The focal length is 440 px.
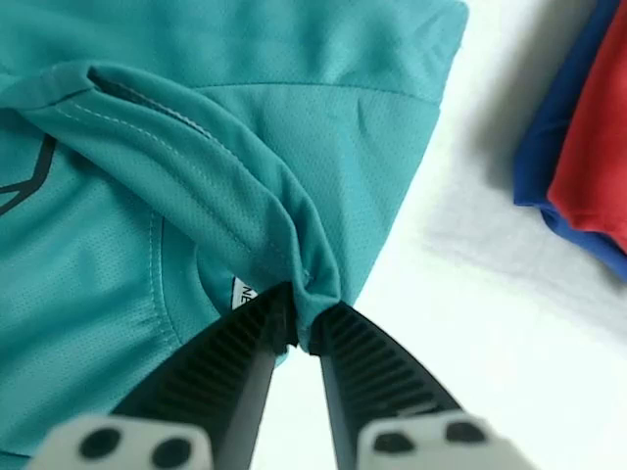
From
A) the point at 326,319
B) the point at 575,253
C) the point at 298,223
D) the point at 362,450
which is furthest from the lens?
the point at 575,253

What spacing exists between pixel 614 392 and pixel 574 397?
18 millimetres

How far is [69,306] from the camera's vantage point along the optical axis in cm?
14.8

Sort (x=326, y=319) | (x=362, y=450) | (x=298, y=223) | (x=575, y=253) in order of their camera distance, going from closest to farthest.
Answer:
(x=362, y=450), (x=326, y=319), (x=298, y=223), (x=575, y=253)

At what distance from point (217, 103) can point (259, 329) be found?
7.9cm

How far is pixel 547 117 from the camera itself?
159 mm

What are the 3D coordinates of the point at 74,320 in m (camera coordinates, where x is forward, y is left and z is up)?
(0.148, 0.077, -0.031)

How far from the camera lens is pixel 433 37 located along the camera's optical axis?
15.5 centimetres

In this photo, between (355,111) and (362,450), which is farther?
(355,111)

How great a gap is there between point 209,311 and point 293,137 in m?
0.065

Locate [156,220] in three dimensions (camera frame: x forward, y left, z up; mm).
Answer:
(153, 52, 3)

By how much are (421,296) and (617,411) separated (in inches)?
4.06

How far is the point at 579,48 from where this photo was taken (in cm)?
16.1

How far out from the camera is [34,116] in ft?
0.468

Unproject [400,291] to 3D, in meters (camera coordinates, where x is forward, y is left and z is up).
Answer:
(0.174, -0.036, -0.025)

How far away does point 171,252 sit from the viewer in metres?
0.154

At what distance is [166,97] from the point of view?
14.2 cm

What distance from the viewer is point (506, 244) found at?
6.87 inches

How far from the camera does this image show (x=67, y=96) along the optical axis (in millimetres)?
140

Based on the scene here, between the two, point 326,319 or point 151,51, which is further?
point 151,51

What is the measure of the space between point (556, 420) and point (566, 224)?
90mm

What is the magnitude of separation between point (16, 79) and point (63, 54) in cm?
1.7

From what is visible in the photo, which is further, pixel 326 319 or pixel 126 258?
pixel 126 258
